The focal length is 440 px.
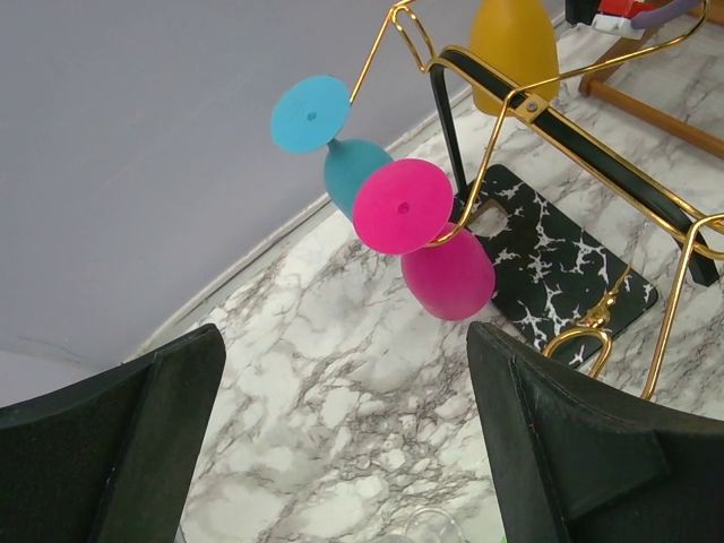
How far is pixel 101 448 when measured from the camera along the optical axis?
3.13 inches

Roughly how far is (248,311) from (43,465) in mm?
621

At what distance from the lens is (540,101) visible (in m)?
0.305

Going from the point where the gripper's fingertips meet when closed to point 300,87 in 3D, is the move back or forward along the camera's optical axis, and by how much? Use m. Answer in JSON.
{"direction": "forward", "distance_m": 0.232}

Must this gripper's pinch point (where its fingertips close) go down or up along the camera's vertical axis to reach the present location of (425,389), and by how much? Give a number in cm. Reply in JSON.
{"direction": "down", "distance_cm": 11.8}

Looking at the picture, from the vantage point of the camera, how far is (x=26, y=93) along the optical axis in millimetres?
406

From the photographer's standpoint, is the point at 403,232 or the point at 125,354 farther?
the point at 125,354

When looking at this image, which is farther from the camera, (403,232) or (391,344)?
(391,344)

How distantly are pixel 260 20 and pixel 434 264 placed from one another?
0.331 m

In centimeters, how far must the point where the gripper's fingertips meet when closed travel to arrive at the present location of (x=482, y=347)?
4.5

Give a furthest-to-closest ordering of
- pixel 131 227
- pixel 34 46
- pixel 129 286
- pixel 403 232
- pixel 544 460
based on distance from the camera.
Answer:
pixel 129 286, pixel 131 227, pixel 34 46, pixel 403 232, pixel 544 460

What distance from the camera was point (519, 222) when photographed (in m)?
0.558

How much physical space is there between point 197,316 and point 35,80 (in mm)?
388

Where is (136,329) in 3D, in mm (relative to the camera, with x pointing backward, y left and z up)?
(-709, 370, -84)

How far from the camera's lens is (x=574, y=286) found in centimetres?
50.6

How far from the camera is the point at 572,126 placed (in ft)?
0.966

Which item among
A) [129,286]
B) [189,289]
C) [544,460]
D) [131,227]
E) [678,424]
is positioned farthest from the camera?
[189,289]

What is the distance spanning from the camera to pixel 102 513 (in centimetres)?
8.0

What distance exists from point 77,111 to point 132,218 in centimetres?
15.4

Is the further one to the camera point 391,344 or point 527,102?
point 391,344

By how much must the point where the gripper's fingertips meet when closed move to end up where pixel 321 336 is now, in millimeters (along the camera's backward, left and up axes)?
(-465, 54, -63)

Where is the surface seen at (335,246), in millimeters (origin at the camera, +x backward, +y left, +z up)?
(-663, 46, 47)

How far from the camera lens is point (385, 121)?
66.8 cm

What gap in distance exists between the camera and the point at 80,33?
396 millimetres

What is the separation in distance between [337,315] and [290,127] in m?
0.304

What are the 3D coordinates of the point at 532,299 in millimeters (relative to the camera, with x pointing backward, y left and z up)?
(-518, -194, -25)

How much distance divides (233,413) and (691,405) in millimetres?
545
